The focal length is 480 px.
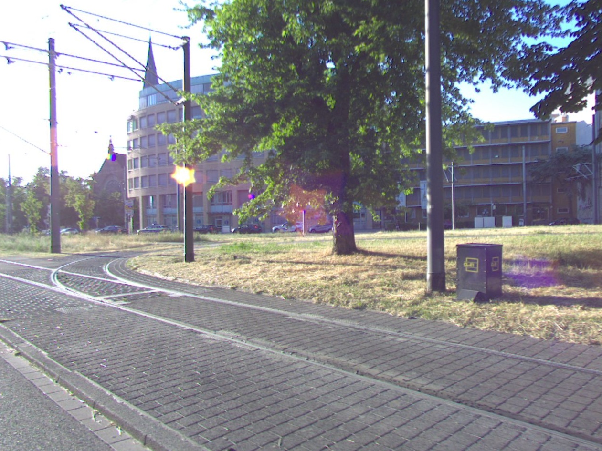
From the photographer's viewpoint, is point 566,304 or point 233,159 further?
point 233,159

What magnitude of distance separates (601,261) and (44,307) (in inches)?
444

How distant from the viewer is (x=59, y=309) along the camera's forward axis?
29.5 ft

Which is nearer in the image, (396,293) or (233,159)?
(396,293)

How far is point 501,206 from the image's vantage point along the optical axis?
2773 inches

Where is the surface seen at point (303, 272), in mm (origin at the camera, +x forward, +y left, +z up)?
(11035, -87, -1064)

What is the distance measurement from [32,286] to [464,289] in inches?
422

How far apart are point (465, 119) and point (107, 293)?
39.0ft

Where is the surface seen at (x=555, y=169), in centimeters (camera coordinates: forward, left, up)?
(6198, -3503, 745)

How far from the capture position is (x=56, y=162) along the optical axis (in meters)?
27.2

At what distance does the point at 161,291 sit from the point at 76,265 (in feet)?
33.6

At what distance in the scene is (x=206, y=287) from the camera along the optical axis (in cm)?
1111

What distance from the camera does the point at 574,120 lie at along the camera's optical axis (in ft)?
227

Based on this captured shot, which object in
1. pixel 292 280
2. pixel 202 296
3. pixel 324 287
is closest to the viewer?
pixel 324 287

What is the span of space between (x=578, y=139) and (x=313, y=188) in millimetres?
71840

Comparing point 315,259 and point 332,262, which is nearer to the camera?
point 332,262

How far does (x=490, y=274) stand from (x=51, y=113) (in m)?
26.5

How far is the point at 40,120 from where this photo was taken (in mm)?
26862

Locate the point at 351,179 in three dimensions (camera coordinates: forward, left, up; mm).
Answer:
(11758, -1268, 1105)

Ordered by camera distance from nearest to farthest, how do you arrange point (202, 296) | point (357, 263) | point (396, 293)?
point (396, 293), point (202, 296), point (357, 263)

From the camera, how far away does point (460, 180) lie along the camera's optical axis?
76405 mm

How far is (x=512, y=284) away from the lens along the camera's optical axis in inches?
319

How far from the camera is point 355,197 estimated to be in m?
10.8
